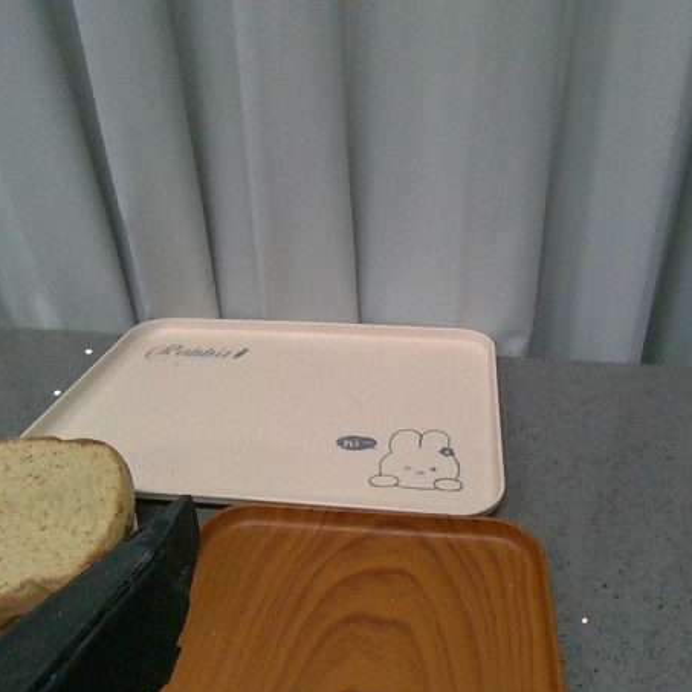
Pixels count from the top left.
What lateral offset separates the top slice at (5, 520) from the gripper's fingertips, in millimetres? 215 millimetres to the left, approximately.
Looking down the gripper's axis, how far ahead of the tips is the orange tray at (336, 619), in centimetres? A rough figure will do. I'd say 16 centimetres.
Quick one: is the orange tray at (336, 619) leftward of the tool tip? Yes
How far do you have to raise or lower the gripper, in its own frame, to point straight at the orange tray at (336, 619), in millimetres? You'd move 229 millimetres down.
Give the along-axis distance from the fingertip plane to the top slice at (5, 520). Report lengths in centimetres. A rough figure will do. 17 centimetres.
